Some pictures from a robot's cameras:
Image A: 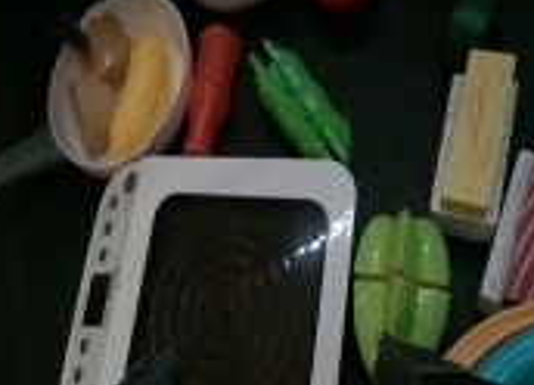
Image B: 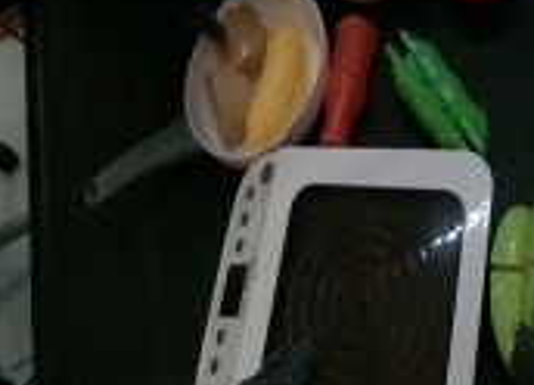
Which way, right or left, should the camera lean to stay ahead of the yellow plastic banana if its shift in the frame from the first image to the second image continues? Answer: Right
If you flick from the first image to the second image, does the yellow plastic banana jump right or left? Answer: Right
